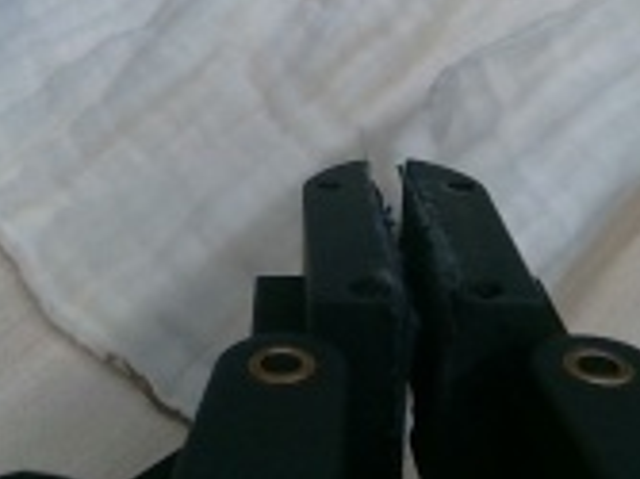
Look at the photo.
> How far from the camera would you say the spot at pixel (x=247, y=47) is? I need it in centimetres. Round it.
19 centimetres.
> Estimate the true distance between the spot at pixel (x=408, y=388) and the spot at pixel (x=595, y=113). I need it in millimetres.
117 millimetres.
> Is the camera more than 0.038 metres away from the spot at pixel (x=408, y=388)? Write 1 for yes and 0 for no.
1
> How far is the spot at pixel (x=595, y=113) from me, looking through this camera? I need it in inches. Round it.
7 inches.
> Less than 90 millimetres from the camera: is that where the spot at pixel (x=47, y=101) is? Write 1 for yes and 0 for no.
0
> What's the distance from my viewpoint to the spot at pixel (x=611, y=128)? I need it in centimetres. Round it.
18 centimetres.
